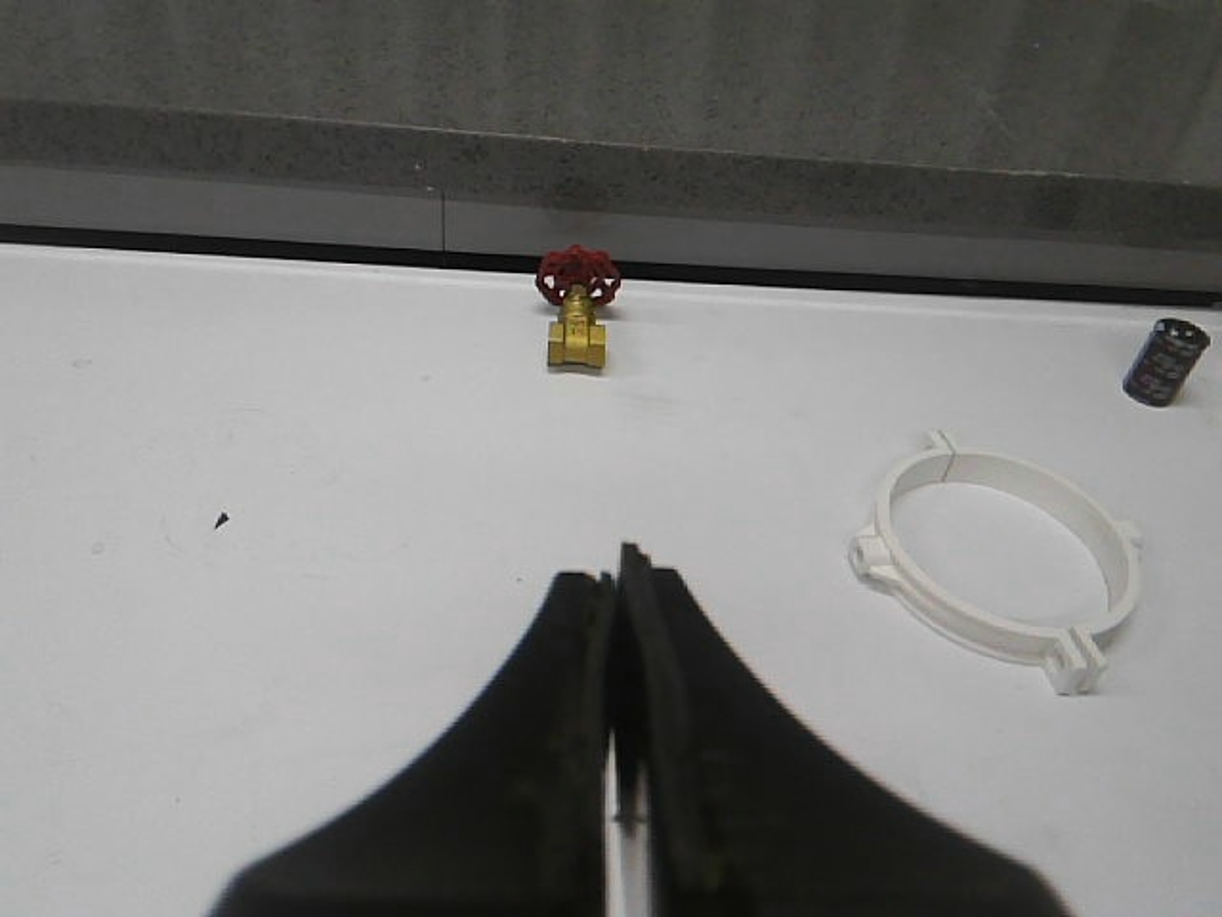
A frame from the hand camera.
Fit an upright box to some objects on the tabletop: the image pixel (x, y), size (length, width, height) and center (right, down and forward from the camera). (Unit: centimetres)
white plastic ring: [1072, 660], [12.9, 12.1, 2.0], [18.9, 4.2, 45.9] cm

